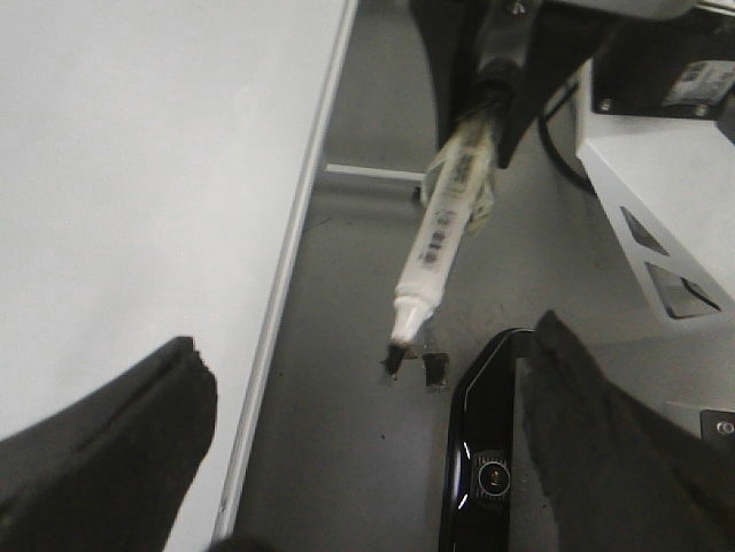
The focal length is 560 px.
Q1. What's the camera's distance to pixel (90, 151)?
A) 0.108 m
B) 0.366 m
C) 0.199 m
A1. B)

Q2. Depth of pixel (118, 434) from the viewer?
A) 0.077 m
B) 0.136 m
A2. A)

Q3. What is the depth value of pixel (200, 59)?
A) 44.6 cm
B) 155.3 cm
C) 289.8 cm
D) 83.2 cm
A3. A)

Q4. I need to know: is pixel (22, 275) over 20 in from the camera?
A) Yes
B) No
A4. B)

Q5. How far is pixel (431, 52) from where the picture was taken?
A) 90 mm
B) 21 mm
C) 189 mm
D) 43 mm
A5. C)

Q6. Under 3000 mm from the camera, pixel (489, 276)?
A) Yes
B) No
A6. A)

